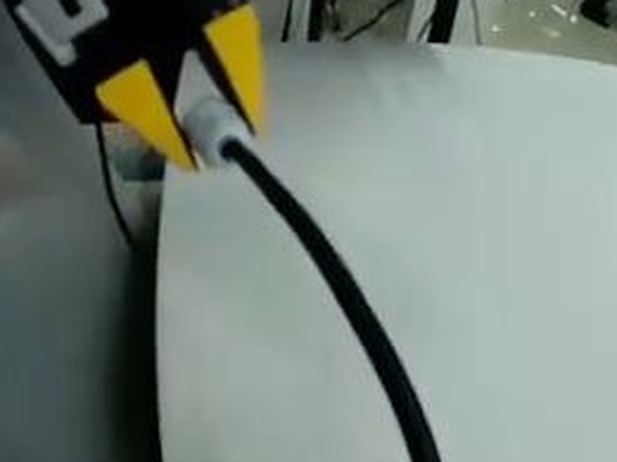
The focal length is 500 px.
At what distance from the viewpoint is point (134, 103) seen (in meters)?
0.174

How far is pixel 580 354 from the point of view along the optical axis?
0.962 feet

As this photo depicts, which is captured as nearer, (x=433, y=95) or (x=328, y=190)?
(x=328, y=190)

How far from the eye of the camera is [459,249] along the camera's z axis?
360mm

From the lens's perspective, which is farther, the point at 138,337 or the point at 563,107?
the point at 563,107

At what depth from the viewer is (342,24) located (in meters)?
2.383

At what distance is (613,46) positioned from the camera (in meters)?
2.881

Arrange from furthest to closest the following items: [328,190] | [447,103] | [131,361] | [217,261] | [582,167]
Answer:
[447,103]
[582,167]
[328,190]
[217,261]
[131,361]

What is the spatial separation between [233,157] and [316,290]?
171 mm

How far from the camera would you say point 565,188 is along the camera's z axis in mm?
425

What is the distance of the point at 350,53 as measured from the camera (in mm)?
600

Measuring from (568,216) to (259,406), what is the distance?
305mm

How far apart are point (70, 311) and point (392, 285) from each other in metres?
0.220

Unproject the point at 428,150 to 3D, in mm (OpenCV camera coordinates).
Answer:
(108, -76, 452)

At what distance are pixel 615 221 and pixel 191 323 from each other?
0.370m

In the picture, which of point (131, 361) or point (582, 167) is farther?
point (582, 167)

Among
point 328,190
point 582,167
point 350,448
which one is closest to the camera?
point 350,448

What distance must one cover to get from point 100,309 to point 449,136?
1.137 feet

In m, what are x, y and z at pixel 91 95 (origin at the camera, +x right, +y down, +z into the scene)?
(-0.084, -0.052, 0.172)

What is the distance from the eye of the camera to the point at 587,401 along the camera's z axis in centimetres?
26.6

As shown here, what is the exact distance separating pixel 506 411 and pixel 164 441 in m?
0.202

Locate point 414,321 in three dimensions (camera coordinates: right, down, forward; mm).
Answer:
(68, 58, 314)

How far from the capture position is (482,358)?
293 mm
